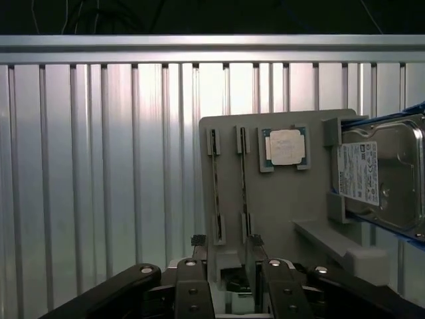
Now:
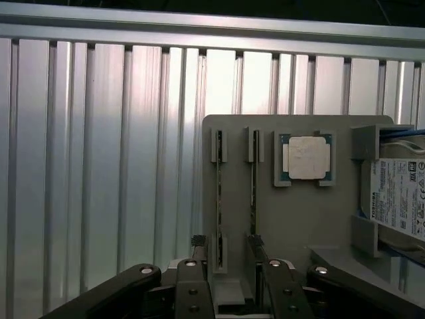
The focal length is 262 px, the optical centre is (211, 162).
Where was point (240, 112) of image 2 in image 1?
[229, 113]
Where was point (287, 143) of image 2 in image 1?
[268, 136]
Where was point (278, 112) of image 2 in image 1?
[261, 111]
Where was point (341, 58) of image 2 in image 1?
[310, 63]
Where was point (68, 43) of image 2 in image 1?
[85, 65]
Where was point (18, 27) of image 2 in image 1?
[43, 55]
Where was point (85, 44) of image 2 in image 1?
[99, 65]
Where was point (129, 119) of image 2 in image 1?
[138, 125]
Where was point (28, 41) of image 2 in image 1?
[52, 66]
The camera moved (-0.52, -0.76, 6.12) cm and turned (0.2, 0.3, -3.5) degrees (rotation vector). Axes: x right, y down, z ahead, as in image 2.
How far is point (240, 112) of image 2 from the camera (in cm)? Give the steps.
In image 1: (229, 113)
Lens distortion: small
Corrected for the turn = (229, 113) rotated by (-0.2, -0.3, 3.5) degrees = (231, 115)
Shift in x = 231 - 240 = -9 px, too small to triangulate
Depth by eye ≈ 28.4 cm
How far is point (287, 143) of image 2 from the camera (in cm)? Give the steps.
In image 1: (268, 136)
Lens distortion: small
Corrected for the turn = (268, 136) rotated by (-0.2, -0.3, 3.5) degrees = (268, 140)
Shift in x = 268 - 287 = -19 px
Pixels from centre = 268 - 211 = 57 px
Depth = (focal length × move right - pixels from centre × move ahead) / shift = (262 × (-0.52) - 57 × 6.12) / (-19) = (-136.24 - 348.84) / (-19) = -485.08 / (-19) = 25.5 cm
